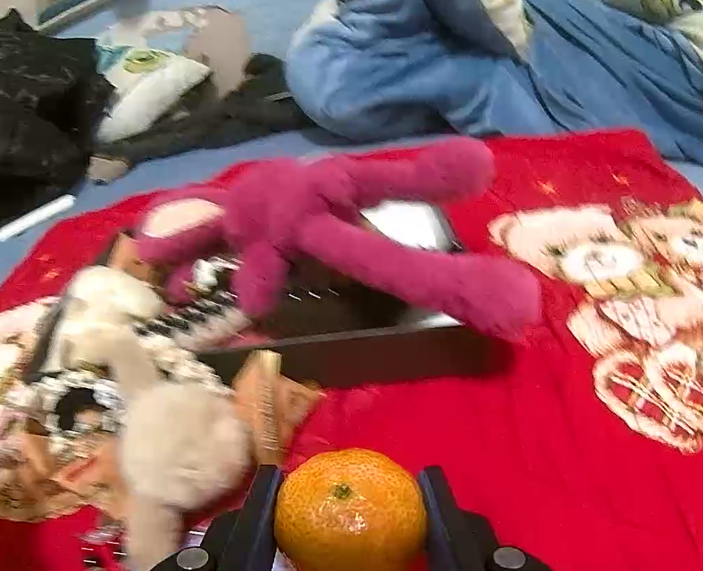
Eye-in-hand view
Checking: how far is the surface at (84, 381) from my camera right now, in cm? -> 19.5 centimetres
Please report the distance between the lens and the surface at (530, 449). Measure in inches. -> 7.4 inches
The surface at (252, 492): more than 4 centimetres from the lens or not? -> yes
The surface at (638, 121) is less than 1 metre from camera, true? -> yes
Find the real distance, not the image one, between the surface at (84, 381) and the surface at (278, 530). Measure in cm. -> 16.6 centimetres
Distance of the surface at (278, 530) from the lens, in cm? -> 9.0 centimetres
